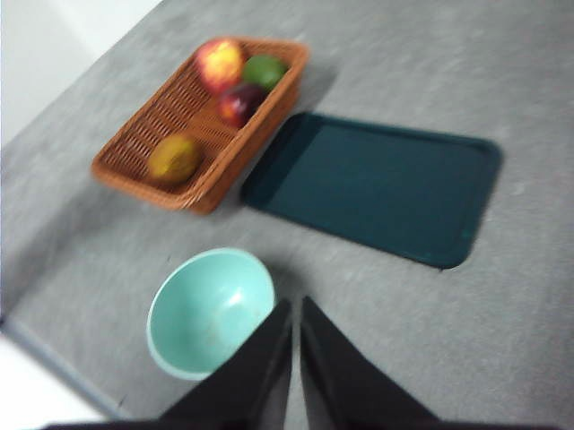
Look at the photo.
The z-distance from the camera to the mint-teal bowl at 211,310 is 41.4 cm.
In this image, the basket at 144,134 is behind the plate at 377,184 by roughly 12.2 cm.
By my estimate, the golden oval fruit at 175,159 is 50.0 cm from the camera.
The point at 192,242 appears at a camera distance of 48.3 cm.
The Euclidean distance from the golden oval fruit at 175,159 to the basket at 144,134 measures 10.7 cm.
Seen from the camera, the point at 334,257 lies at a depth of 41.8 cm.
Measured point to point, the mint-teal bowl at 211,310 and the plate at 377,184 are 22.4 cm apart.
